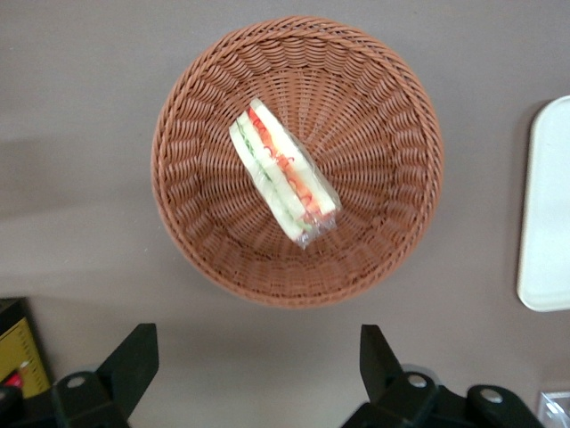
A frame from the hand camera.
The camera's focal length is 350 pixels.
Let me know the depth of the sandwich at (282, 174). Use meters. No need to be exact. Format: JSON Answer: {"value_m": 0.30}
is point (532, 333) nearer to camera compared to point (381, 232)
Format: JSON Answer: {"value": false}
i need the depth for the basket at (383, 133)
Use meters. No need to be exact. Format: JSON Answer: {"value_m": 0.37}
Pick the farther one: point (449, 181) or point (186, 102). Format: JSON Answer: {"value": "point (449, 181)"}
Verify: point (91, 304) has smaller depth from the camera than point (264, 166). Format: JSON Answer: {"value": false}
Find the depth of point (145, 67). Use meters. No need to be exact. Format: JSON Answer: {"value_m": 0.36}
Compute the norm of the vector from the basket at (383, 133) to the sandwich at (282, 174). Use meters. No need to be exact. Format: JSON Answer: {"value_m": 0.14}
